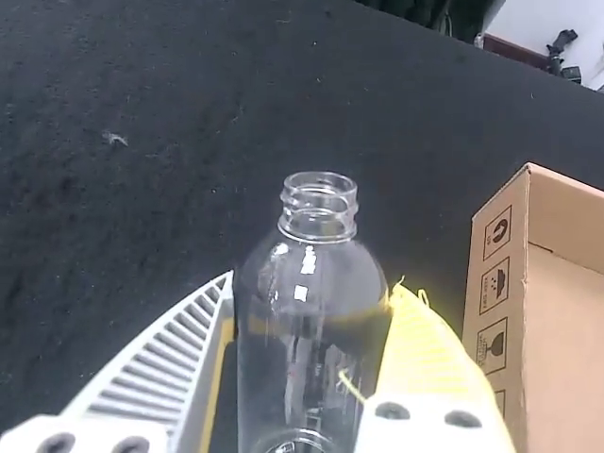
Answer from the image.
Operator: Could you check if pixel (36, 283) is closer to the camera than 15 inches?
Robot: yes
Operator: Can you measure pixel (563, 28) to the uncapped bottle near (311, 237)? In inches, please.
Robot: 63.8 inches
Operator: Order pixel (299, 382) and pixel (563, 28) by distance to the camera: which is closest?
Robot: pixel (299, 382)
